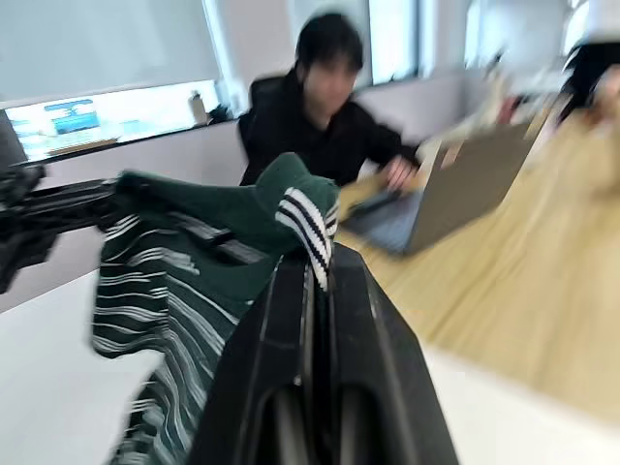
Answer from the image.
The spot at <264, 192> is how far from the spot at <306, 189>? I need it in mm. A rough figure will do.
~20 mm
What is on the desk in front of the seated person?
An open laptop.
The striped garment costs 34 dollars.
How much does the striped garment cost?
The striped garment costs 34 dollars.
For the spot at <176, 305> and the spot at <331, 292>, whose distance to the camera is larger?
The spot at <176, 305>
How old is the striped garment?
Can't tell from the photo.
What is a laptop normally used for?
It is used for computer work such as typing, browsing and running programs.
Say which is more distant from the camera: the spot at <350, 265> or the T-shirt near <175, 292>.
The T-shirt near <175, 292>
How far from the spot at <202, 191> is the T-shirt near <175, 292>? I need it in mm. A rough figure will do.
~99 mm
